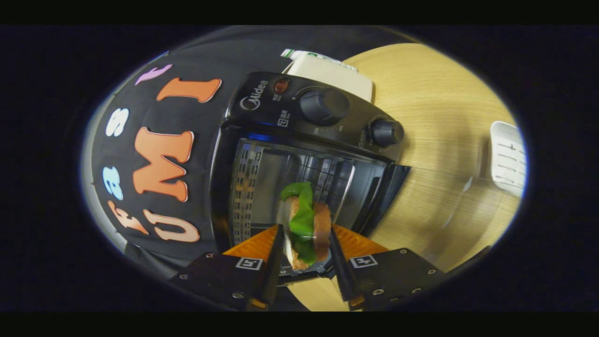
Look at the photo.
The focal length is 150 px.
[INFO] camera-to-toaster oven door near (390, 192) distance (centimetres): 16.7
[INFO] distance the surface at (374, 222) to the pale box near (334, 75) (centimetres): 25.6
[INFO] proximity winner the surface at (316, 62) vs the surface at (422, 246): surface at (422, 246)
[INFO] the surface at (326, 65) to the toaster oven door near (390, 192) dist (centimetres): 23.0
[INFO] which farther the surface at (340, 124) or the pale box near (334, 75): pale box near (334, 75)
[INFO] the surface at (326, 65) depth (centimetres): 17.6
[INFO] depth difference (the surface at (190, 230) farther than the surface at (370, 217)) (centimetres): 29.9
